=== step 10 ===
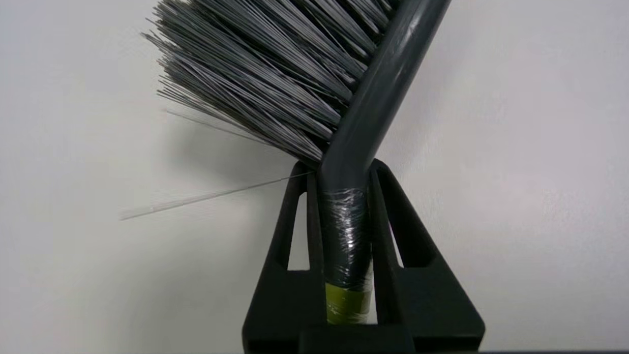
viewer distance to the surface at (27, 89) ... 0.205 metres
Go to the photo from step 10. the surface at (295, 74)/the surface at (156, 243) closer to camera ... The surface at (295, 74)
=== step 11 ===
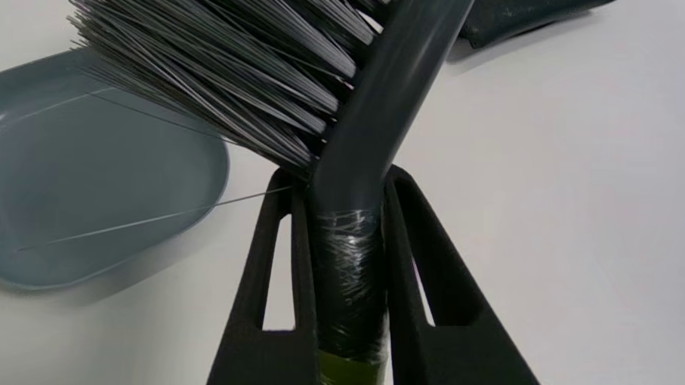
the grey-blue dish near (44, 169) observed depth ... 0.254 metres
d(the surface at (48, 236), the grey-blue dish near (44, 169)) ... 0.041 metres
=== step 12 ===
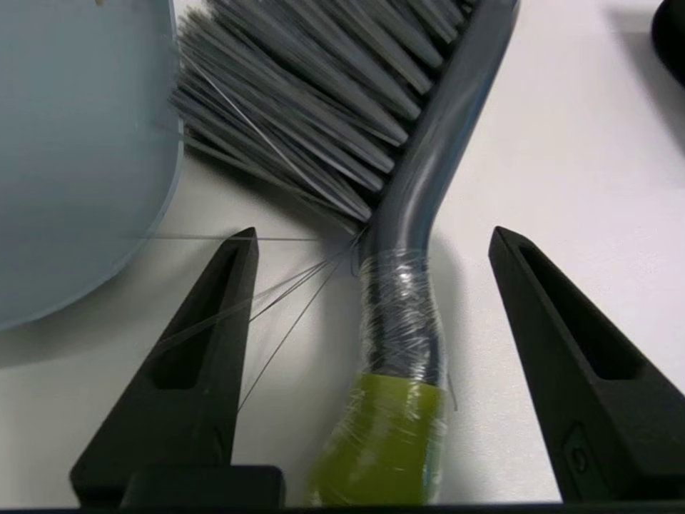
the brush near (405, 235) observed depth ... 0.110 metres
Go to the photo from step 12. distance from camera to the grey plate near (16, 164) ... 0.126 metres
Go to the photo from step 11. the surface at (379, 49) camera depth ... 0.104 metres
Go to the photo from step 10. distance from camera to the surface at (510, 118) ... 0.155 metres
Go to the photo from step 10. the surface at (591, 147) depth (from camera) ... 0.146 metres
